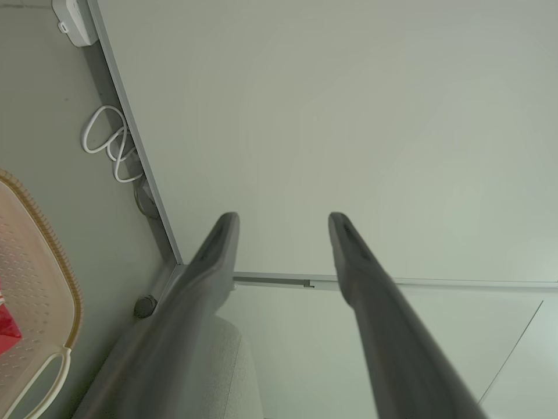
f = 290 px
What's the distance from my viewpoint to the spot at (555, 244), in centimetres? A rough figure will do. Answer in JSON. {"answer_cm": 72}
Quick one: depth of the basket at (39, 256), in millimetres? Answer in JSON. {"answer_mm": 394}
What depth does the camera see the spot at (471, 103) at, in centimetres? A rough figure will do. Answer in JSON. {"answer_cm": 55}
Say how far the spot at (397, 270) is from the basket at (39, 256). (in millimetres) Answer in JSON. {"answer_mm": 826}
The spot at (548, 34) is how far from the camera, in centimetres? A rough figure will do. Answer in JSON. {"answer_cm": 46}
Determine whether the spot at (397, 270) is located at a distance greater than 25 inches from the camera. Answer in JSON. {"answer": true}
